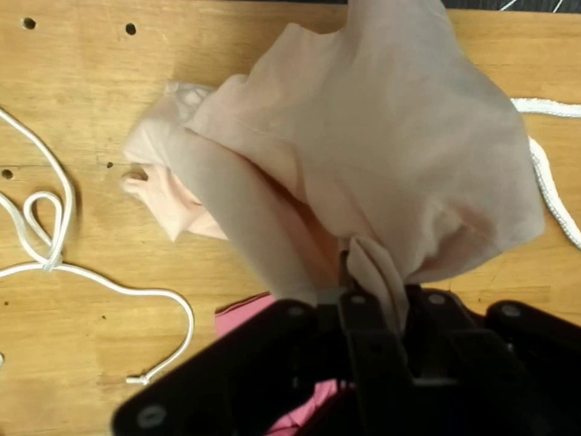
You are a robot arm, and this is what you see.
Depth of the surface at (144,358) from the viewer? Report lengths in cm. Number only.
49.0
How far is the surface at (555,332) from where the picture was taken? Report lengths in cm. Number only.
11.1
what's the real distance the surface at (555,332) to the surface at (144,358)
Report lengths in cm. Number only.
46.0
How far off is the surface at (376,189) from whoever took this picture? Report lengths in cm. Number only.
15.1
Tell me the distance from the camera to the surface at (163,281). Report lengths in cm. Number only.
46.2
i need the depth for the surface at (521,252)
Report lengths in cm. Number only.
50.7
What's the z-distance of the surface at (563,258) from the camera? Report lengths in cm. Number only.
51.9
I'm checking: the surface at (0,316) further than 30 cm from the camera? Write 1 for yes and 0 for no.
1
